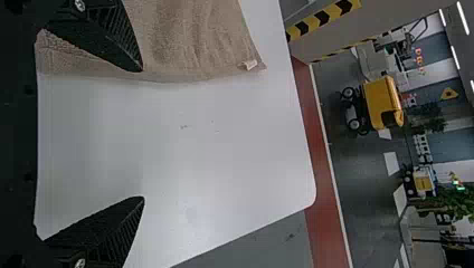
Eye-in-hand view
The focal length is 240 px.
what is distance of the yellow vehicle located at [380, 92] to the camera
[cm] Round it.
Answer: 357 centimeters
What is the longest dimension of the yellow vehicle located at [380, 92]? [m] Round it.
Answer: 0.71 meters
